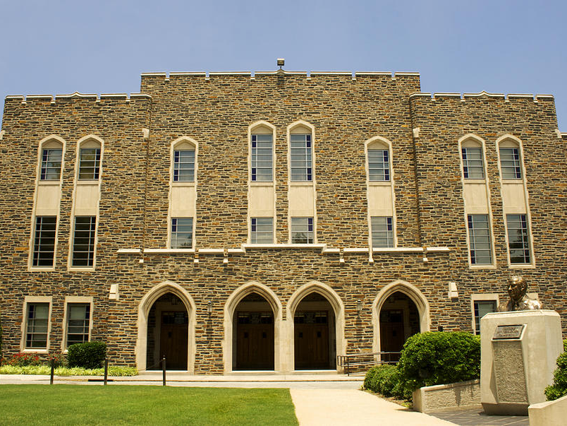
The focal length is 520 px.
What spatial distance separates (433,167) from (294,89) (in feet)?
25.4

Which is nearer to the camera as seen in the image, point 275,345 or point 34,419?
point 34,419

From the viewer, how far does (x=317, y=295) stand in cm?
2438

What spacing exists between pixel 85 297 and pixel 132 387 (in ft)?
30.3

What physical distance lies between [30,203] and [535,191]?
937 inches

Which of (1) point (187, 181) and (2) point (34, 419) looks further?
(1) point (187, 181)

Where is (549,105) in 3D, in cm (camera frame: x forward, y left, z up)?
(2591, -1313, 529)

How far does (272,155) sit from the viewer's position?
83.3ft

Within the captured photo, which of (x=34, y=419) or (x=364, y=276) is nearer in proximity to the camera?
(x=34, y=419)

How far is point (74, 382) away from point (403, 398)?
11.1 metres

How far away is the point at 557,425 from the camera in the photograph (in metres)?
7.78

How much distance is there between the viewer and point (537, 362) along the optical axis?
402 inches

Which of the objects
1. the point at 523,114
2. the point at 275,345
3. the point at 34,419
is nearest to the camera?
the point at 34,419

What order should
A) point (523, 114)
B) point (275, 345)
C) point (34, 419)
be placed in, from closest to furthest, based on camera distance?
point (34, 419) → point (275, 345) → point (523, 114)

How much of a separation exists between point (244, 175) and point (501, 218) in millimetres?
12295

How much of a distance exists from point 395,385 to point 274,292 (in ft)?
26.6

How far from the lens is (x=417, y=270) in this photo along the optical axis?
21.9 m

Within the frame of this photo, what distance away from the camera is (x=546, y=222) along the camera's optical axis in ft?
80.9

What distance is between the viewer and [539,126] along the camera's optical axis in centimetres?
2558

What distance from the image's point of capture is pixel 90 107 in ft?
83.4

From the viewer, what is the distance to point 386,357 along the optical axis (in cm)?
2389

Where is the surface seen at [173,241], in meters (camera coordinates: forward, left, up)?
(24.51, 5.13, -1.35)

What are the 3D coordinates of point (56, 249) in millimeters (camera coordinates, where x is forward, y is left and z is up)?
(24052, 10454, -1652)
